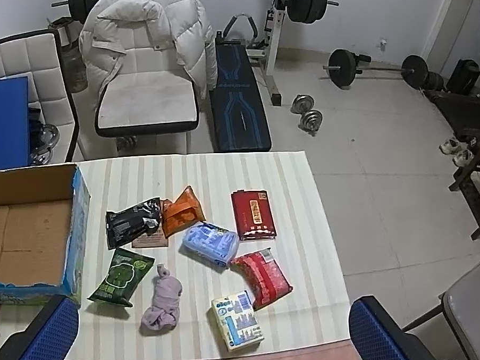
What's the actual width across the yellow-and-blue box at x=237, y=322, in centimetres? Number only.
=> 6.4
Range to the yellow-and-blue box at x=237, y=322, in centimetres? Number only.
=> 50.7
